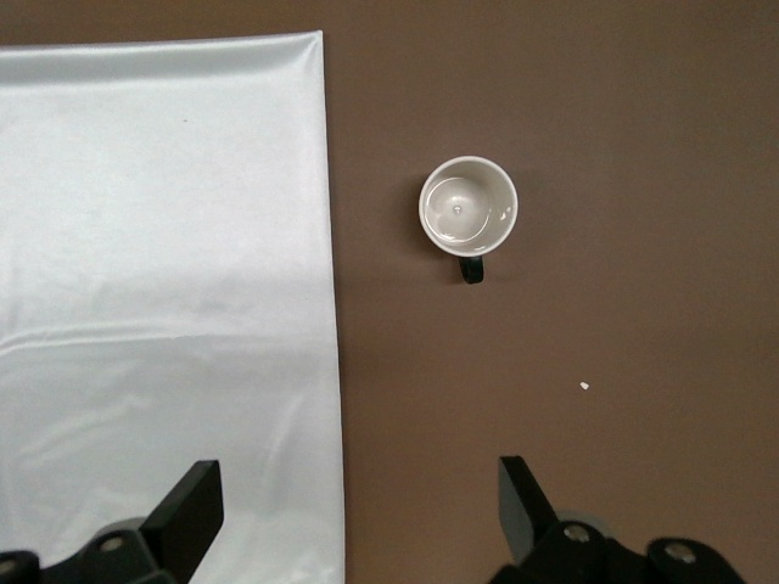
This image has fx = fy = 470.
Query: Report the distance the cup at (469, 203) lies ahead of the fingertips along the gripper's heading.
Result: Approximately 15.1 inches
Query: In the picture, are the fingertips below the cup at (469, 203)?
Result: Yes
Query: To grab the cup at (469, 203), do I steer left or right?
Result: Right
